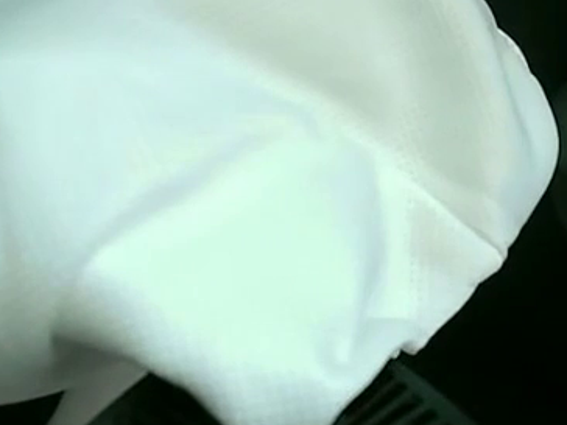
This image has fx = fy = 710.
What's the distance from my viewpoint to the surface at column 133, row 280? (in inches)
Approximately 4.0 in.
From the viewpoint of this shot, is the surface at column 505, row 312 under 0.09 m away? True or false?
False.
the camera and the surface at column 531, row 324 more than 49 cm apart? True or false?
False.
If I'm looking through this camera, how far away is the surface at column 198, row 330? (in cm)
Approximately 10.0 cm.
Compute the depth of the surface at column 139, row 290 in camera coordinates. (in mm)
Approximately 101 mm.
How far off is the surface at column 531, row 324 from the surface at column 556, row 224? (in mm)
Approximately 30 mm.
